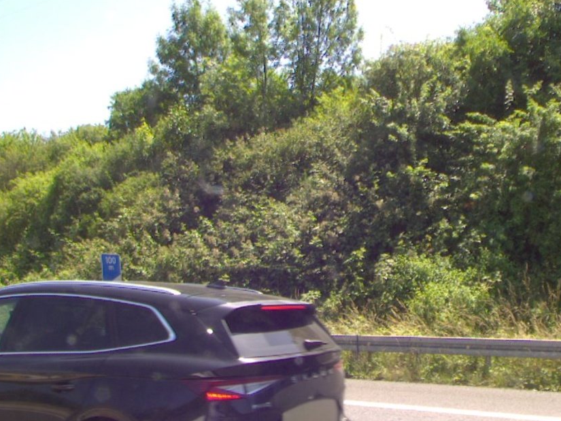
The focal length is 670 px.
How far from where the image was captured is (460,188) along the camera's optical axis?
17.8 meters

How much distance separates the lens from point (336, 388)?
4.13 metres

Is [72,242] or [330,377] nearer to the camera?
[330,377]

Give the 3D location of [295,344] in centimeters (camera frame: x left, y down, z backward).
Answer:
(-9, 77, -395)

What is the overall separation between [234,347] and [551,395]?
27.3 ft

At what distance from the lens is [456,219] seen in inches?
664

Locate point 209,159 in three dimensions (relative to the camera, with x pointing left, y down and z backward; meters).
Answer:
(2.68, -1.82, -25.48)

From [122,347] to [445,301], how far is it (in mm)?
11445

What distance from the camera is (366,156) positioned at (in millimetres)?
19647

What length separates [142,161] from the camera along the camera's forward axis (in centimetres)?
2668

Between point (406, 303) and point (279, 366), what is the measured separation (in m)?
11.7

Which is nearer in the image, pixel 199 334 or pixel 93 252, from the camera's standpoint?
pixel 199 334

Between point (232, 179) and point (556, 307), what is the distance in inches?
436

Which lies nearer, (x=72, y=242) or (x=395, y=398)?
(x=395, y=398)

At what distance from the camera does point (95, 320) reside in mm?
4152

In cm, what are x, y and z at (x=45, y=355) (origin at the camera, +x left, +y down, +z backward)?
(155, 91, -430)

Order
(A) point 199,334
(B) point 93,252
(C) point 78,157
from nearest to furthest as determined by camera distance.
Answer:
1. (A) point 199,334
2. (B) point 93,252
3. (C) point 78,157

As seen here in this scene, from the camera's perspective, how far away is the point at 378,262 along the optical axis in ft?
56.6

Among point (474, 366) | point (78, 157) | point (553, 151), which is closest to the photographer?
point (474, 366)

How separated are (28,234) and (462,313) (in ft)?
65.7

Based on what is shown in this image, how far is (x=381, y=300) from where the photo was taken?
16177 millimetres

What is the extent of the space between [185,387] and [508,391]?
867 cm

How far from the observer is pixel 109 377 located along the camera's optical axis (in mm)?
3870
